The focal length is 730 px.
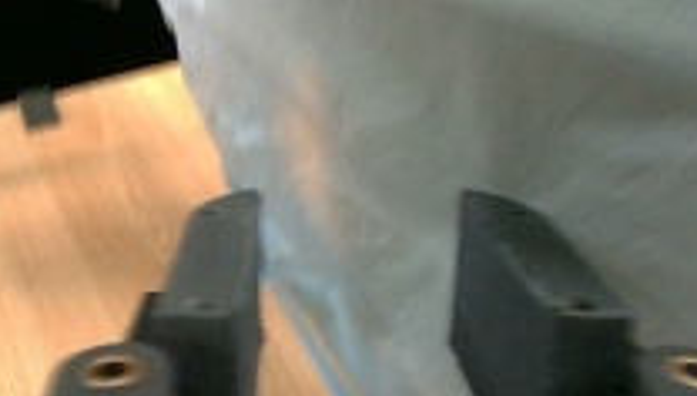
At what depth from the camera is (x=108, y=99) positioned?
45.3cm

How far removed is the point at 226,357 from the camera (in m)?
0.08

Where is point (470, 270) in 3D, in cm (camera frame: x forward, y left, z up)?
(10.3, -1.7, -1.0)

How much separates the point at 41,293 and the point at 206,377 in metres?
0.26

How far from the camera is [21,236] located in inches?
13.43

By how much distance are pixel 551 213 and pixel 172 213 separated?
27.9 cm

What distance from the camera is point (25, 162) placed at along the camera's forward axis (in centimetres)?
39.4

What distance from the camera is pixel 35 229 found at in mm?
346

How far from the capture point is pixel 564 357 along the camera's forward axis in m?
0.08

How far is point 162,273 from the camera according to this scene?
0.32 metres

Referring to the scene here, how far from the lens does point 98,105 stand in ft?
1.46

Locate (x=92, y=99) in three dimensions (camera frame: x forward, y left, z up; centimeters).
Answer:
(45.3, 16.3, 6.3)

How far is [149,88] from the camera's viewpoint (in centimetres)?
46.5

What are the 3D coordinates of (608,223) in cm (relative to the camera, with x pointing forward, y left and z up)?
(10.1, -3.5, -0.3)
